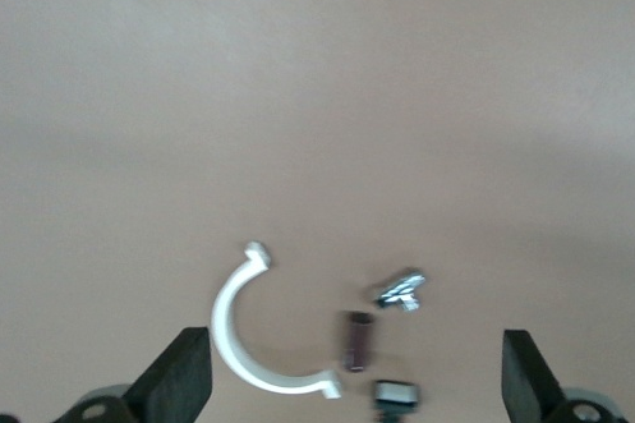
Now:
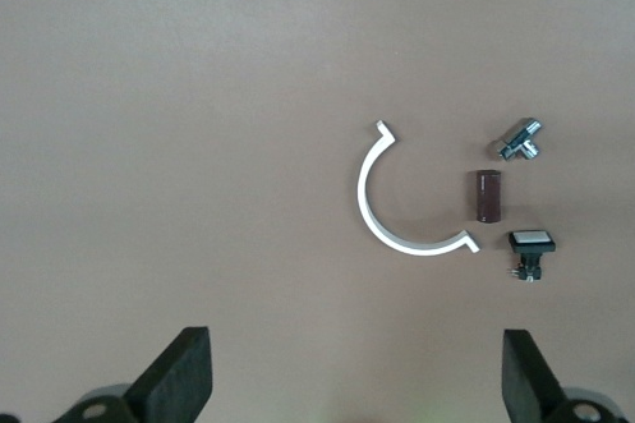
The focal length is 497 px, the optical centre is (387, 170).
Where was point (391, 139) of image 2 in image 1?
[266, 264]
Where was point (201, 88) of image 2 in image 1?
[68, 171]
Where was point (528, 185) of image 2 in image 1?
[403, 335]
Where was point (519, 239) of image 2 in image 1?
[382, 394]
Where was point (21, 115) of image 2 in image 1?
out of view
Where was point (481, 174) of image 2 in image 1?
[352, 319]
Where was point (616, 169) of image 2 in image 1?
[498, 335]
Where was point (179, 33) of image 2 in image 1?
[54, 109]
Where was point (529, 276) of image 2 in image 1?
out of view
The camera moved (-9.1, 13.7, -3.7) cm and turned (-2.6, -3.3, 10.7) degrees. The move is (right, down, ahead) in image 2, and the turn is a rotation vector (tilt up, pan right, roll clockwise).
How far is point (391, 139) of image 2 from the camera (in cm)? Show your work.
Match in image 1: (266, 264)
Lens distortion: small
Without the rotation = (266, 264) rotated by (2.6, 3.3, -10.7) degrees = (314, 258)
Parallax in y = 258 - 139 = 119 px
Pixels from centre = 258 - 170 = 88 px
Depth = (focal length * move down - pixels from centre * move ahead) / parallax = (497 * 13.7 - 88 * (-3.7)) / 119 = (6808.9 - (-325.6)) / 119 = 7134.5 / 119 = 60.0 cm
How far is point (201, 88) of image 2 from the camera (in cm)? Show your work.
Match in image 1: (68, 171)
Lens distortion: small
Without the rotation = (68, 171) rotated by (2.6, 3.3, -10.7) degrees = (111, 203)
Parallax in y = 203 - 88 = 115 px
Pixels from centre = 203 - 170 = 33 px
Depth = (focal length * move down - pixels from centre * move ahead) / parallax = (497 * 13.7 - 33 * (-3.7)) / 115 = (6808.9 - (-122.1)) / 115 = 6931 / 115 = 60.3 cm
